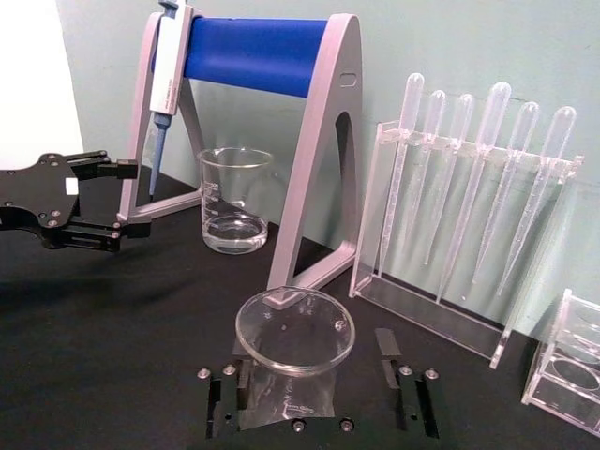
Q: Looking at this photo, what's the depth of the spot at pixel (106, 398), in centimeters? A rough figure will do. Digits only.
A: 27
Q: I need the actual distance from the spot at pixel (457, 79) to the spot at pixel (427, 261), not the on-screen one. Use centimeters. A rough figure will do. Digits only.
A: 19
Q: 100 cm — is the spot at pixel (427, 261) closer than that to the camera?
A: yes
